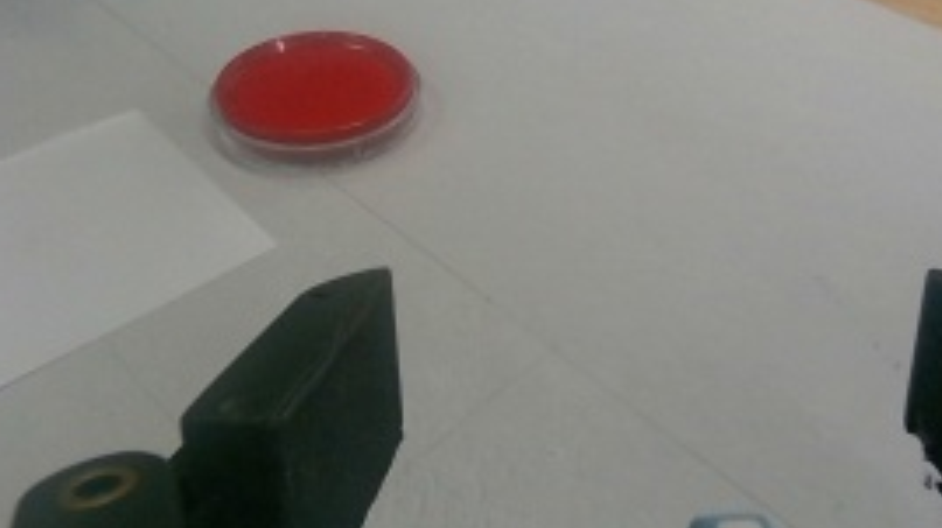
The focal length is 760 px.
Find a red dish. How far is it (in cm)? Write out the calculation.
Position in the image: (316, 96)
Edges: (211, 94), (414, 94)
Size in pixels = 414 - 211 = 203 px
True size ≈ 7.7 cm
Distance = focal length · true size / size in pixels = 760 · 7.7 / 203 = 28.8 cm
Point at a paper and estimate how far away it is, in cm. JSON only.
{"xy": [5, 277], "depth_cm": 23.6}
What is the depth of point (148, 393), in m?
0.211
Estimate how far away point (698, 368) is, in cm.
22.9
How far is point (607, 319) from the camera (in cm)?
24.0
